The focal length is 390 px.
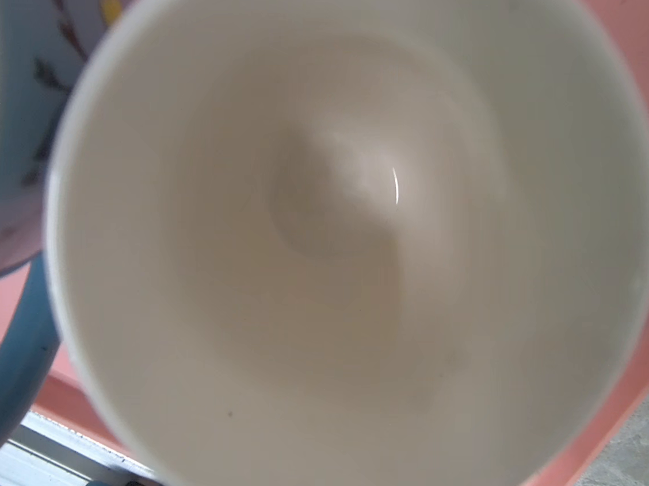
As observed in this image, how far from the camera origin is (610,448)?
0.189 meters

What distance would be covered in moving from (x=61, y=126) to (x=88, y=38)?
0.045 feet

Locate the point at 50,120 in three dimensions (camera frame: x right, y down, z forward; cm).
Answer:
(-3.7, -1.5, 5.4)

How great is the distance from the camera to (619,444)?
0.618ft

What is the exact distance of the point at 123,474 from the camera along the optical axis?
0.585 feet

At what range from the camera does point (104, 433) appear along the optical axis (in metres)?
0.171

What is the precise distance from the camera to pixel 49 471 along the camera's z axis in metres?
0.176

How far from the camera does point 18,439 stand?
172 mm

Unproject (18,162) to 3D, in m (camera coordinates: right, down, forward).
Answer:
(-0.039, -0.010, 0.052)

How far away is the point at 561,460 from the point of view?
181mm

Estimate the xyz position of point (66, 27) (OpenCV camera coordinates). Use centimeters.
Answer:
(-3.5, -2.7, 5.5)

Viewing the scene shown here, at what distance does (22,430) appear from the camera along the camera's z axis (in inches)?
6.76

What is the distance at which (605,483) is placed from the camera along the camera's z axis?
7.60 inches
